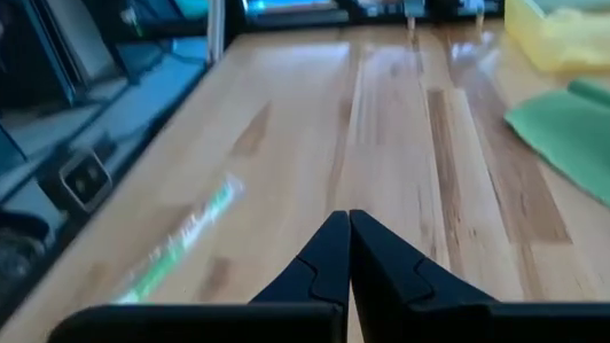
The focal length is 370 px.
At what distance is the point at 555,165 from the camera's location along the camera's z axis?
1.029ft

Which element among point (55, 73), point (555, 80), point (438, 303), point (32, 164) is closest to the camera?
point (438, 303)

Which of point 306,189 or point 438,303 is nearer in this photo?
point 438,303

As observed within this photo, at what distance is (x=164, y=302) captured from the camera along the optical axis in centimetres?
27.1

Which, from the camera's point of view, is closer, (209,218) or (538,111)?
(209,218)

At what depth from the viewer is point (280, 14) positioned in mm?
676

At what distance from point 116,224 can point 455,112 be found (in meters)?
0.356

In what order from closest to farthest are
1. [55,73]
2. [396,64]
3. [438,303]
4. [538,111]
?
1. [438,303]
2. [538,111]
3. [396,64]
4. [55,73]

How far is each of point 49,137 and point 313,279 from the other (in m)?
2.570

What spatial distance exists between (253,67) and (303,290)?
21.04 inches

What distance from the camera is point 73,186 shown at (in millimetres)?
332

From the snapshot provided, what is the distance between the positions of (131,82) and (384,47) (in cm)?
251.2

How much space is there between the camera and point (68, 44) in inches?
97.85

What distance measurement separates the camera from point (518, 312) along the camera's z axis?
3.4 cm

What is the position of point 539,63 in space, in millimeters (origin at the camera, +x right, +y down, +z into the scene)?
(288, -132, 438)

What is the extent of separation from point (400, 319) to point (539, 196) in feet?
0.954

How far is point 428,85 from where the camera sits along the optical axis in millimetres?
449

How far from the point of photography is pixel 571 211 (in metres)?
0.278

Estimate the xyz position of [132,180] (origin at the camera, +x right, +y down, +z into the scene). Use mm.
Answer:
(-176, 9, 387)

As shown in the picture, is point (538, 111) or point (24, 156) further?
point (24, 156)

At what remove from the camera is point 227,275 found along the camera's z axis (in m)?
0.281

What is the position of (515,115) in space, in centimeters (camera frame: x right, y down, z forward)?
(21.7, -5.8, 37.2)

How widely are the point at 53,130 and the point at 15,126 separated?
11.54 inches
